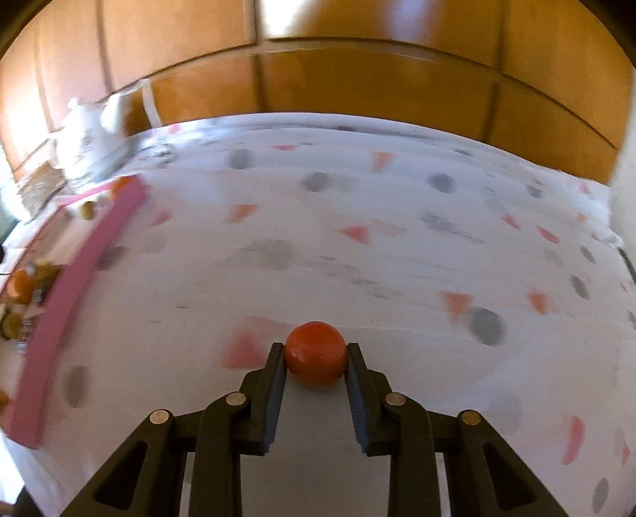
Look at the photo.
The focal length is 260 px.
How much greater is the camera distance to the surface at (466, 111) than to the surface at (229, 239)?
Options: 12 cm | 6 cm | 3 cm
12 cm
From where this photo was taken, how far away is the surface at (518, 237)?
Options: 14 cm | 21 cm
21 cm
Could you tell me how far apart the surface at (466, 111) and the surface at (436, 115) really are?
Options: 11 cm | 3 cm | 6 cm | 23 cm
6 cm
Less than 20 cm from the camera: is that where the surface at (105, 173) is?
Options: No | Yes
No
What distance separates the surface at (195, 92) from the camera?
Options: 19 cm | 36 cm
36 cm
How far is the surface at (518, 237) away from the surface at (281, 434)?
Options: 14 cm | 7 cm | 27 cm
27 cm
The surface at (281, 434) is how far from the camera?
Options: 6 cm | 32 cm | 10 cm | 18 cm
10 cm
